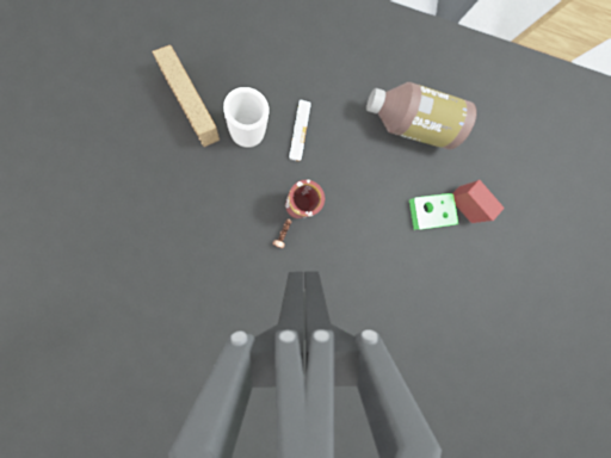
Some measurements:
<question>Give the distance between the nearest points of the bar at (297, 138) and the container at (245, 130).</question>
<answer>4.2 centimetres</answer>
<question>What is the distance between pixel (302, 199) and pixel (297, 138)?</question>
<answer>8.8 centimetres</answer>
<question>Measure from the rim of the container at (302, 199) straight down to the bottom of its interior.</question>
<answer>5.5 centimetres</answer>
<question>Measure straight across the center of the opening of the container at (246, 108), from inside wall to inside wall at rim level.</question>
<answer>4.2 centimetres</answer>
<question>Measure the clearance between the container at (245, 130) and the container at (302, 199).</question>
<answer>8.1 centimetres</answer>
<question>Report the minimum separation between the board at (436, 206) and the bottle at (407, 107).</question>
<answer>6.8 centimetres</answer>
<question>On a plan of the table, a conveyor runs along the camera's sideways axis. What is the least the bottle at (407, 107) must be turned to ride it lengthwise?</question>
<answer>11 degrees</answer>
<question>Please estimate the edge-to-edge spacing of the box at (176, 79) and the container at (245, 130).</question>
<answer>1.6 centimetres</answer>
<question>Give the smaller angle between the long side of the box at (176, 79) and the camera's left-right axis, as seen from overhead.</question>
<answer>61 degrees</answer>
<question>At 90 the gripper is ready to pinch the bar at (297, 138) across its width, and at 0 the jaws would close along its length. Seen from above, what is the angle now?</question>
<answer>80 degrees</answer>
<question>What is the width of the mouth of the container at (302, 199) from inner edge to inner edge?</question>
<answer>3.6 centimetres</answer>
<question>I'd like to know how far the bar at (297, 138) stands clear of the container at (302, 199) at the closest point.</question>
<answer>4.6 centimetres</answer>
